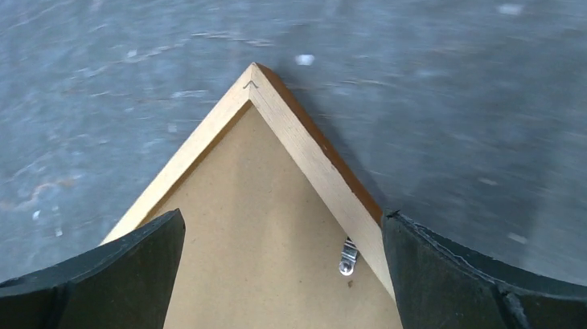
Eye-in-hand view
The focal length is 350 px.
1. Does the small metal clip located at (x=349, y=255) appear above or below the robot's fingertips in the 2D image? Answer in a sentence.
The small metal clip located at (x=349, y=255) appears below the robot's fingertips in the 2D image.
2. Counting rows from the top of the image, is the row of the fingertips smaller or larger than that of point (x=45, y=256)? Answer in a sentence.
The row number is smaller for the fingertips.
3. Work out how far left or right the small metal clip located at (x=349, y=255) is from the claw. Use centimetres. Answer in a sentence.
The side offset from the fingertips to the small metal clip located at (x=349, y=255) works out to 3.4 centimetres to the right.
